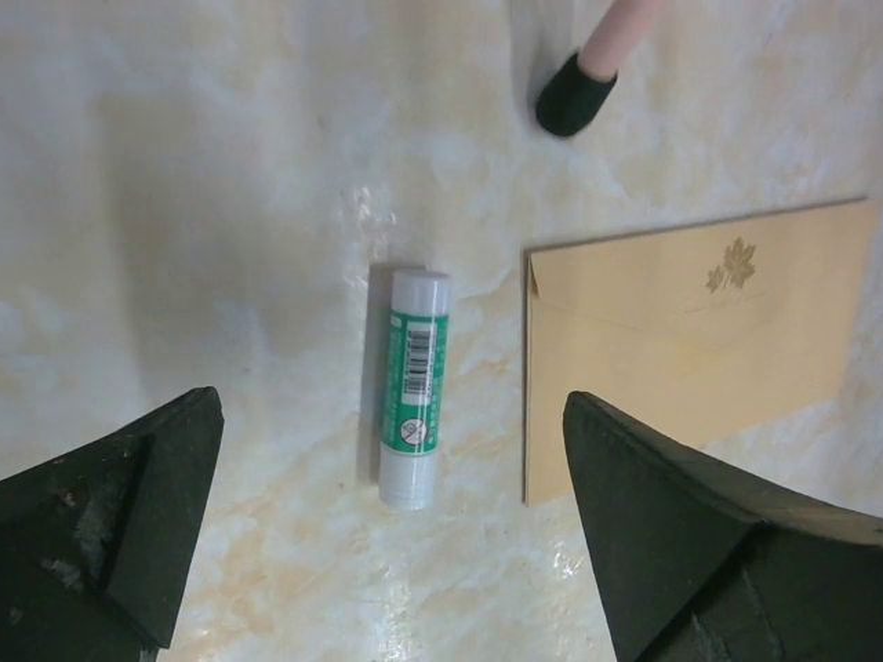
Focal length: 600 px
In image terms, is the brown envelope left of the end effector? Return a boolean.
False
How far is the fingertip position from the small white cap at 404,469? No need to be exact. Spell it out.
Sixty-four millimetres.
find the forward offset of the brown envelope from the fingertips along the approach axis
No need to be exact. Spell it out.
Ninety-seven millimetres.
